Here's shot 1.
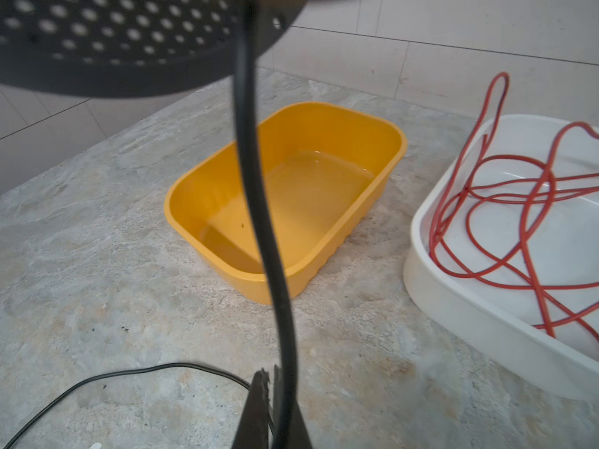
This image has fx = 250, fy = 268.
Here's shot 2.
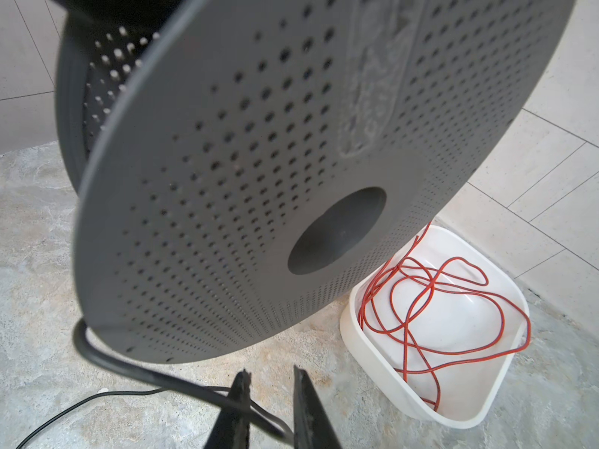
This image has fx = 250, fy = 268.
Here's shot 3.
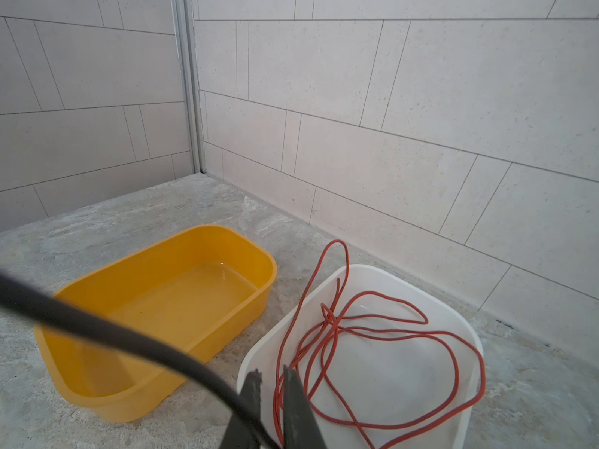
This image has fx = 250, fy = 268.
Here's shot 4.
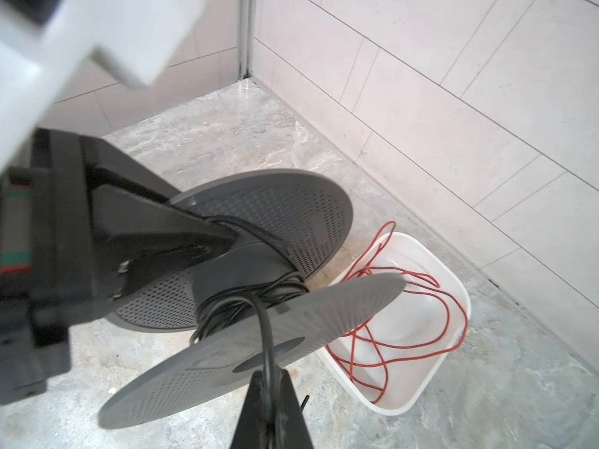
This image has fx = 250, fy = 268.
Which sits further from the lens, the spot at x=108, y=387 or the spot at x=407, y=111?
spot at x=407, y=111
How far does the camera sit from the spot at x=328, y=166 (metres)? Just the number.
0.582
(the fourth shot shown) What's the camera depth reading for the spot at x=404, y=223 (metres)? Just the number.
0.547
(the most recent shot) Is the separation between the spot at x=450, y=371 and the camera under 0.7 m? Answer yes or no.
yes
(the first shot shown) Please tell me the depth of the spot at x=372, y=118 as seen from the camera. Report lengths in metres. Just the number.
0.308
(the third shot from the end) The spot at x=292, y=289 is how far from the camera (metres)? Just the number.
0.114
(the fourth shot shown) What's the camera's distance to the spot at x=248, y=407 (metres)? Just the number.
0.070
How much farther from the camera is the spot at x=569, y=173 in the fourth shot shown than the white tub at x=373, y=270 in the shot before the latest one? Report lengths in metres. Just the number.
0.056
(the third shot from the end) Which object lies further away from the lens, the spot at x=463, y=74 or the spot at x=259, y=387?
spot at x=259, y=387
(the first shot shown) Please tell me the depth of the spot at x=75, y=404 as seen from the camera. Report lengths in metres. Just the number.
0.177
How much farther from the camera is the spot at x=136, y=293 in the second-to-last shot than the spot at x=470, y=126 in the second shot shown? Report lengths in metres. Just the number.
0.219
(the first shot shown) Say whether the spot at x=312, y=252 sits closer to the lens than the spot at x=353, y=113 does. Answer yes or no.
yes
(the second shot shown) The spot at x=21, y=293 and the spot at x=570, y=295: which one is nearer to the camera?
spot at x=21, y=293
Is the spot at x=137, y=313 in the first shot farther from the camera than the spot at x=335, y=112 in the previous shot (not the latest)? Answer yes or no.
no
